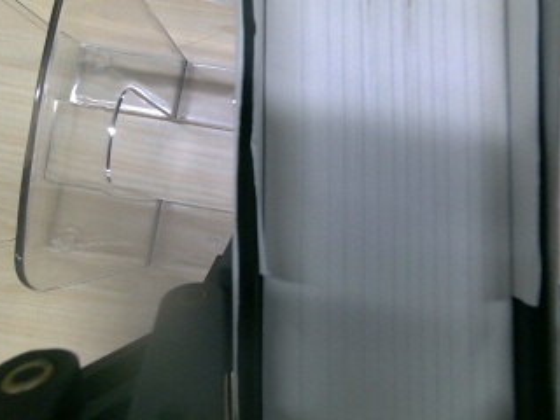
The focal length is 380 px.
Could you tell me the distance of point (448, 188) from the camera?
0.062m

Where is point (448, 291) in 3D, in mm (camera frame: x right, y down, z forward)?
(28, 14, 61)

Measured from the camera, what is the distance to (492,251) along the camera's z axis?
0.202 feet

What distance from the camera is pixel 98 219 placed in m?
0.273

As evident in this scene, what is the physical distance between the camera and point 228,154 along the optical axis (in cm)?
26.7

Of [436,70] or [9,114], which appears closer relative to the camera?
[436,70]

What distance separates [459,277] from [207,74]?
0.246m

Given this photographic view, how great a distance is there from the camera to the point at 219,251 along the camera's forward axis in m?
0.266

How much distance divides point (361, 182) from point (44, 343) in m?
0.291

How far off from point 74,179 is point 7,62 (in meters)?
0.096

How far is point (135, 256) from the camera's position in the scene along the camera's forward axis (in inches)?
10.66

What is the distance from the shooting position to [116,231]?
27.2cm

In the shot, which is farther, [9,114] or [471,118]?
[9,114]

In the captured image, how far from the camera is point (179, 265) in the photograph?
0.268 m

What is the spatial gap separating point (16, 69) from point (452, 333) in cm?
32.5

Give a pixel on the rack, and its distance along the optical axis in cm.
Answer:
(111, 165), 27.3 cm

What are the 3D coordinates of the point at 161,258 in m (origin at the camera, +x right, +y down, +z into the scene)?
(-0.080, 0.033, 0.269)
